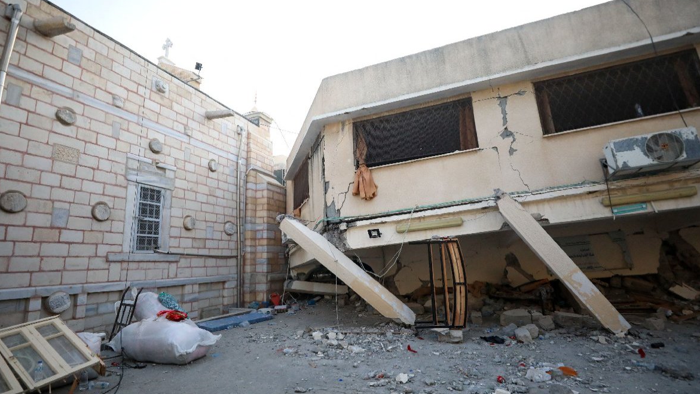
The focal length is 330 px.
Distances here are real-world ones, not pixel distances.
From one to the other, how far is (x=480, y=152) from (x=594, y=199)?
1925 mm

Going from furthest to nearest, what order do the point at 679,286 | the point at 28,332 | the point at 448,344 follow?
the point at 679,286
the point at 448,344
the point at 28,332

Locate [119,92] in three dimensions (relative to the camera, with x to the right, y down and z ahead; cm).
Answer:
(-499, -226, 714)

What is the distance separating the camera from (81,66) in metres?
6.50

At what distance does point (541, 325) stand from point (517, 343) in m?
0.91

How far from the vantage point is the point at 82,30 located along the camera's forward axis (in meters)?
6.63

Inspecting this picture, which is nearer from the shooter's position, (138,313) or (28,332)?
(28,332)

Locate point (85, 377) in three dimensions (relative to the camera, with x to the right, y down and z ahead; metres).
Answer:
(-3.23, 2.20, 4.02)

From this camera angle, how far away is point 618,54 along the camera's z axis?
5.70 metres

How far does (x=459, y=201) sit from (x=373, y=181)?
5.64 feet

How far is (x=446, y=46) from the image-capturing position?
654cm

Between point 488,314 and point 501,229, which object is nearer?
point 501,229

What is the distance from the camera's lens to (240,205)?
9846 mm

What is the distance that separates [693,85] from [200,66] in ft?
40.9

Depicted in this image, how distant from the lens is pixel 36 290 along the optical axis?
5413 mm

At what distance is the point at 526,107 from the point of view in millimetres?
6091

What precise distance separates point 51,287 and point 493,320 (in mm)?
7974

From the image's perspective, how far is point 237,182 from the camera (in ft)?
32.4

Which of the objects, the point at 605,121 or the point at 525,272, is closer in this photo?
the point at 605,121

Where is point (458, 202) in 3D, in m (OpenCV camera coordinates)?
(1.93, 0.10, 5.88)

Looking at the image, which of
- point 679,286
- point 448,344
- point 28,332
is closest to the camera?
point 28,332

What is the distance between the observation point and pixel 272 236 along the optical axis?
1027cm

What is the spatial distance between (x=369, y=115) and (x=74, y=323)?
6.77 meters
